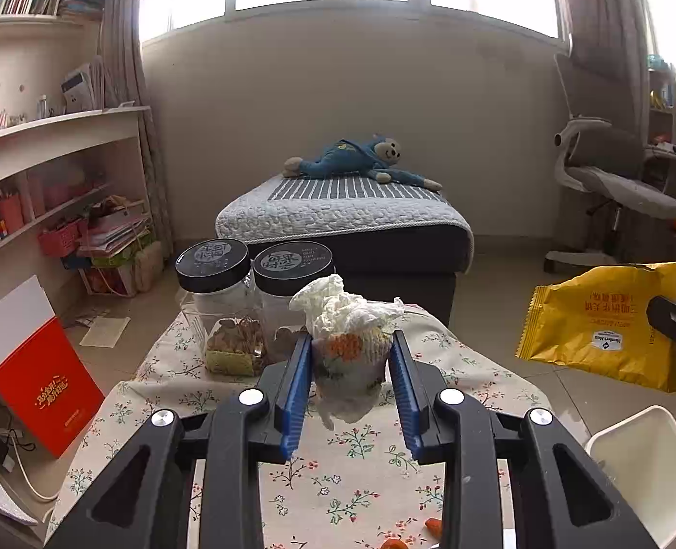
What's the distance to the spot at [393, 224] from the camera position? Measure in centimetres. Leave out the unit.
58.0
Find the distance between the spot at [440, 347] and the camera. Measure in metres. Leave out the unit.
0.408
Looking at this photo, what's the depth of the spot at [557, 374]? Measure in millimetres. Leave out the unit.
623
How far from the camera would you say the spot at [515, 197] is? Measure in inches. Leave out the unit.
45.5
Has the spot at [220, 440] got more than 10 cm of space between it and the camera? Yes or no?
No
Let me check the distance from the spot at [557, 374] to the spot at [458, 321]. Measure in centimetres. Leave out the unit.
35.8
